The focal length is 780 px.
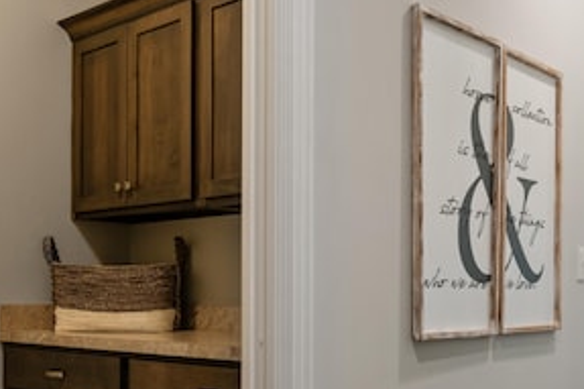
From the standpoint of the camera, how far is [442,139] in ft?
7.31

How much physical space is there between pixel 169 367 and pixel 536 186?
1343 millimetres

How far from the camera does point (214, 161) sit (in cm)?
279

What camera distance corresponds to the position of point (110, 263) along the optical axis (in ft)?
11.5

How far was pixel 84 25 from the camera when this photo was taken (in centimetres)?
334

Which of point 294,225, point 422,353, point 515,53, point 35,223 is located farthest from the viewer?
point 35,223

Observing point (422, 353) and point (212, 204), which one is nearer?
point (422, 353)

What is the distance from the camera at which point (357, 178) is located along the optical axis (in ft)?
6.37

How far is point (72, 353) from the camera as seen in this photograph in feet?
8.98

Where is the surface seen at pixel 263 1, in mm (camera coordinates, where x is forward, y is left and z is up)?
(1759, 62, 414)

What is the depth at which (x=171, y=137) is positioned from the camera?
295cm

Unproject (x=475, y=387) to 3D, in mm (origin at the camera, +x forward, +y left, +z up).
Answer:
(2285, -546, -576)

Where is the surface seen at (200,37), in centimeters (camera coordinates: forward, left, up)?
(287, 33, 55)

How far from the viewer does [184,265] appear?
324cm

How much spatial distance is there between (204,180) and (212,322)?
64 cm

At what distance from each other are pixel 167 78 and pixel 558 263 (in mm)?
1562

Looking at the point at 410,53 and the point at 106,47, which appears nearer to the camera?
the point at 410,53

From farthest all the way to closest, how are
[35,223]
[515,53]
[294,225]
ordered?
[35,223] > [515,53] > [294,225]

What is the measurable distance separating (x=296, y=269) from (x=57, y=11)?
2.16m

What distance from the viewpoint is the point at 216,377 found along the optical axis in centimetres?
223

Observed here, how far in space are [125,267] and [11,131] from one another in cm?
74

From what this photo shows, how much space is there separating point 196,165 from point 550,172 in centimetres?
124

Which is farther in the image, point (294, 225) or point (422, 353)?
point (422, 353)
